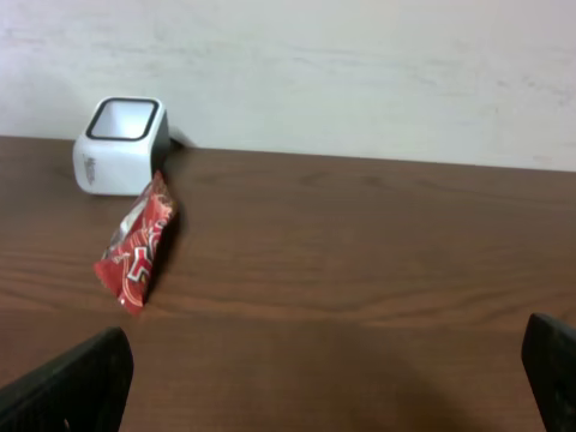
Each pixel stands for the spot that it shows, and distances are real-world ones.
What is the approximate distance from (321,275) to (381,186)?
0.209 m

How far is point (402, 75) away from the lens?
21.44 inches

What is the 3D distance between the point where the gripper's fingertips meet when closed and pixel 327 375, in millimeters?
200

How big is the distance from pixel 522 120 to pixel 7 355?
668 mm

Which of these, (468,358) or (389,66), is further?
(389,66)

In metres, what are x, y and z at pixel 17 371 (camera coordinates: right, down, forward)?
(-0.184, 0.106, 0.279)

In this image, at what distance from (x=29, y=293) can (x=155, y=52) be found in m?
0.361

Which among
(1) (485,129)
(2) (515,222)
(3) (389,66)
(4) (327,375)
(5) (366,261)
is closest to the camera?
(4) (327,375)

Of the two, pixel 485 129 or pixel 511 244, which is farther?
pixel 485 129

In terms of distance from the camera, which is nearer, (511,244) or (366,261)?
(366,261)

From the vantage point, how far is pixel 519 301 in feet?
1.119

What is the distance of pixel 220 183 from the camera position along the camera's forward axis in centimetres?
52.3

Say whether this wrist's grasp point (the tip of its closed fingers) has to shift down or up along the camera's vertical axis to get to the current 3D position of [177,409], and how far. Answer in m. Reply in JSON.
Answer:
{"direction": "down", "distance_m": 0.090}

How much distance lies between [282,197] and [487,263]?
250mm

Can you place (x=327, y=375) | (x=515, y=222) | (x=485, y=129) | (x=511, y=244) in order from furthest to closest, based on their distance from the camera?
(x=485, y=129), (x=515, y=222), (x=511, y=244), (x=327, y=375)

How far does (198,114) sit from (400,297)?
16.13 inches

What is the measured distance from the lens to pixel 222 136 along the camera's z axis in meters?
0.609

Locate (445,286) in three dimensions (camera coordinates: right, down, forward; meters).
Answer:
(0.150, 0.067, 0.359)

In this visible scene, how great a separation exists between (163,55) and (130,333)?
1.317ft

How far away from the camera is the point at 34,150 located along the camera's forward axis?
59.1 centimetres

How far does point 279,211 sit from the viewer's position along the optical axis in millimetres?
464

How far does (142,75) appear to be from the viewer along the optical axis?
1.869 feet

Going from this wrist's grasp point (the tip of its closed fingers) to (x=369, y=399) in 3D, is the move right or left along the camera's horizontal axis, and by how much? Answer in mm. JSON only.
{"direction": "right", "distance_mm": 48}

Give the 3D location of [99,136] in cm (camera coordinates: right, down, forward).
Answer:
(-22.1, -9.4, 47.5)

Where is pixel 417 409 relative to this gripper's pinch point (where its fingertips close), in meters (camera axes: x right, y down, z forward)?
(0.079, 0.095, 0.159)

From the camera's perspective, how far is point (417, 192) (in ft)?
1.697

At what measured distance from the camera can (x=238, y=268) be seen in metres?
0.376
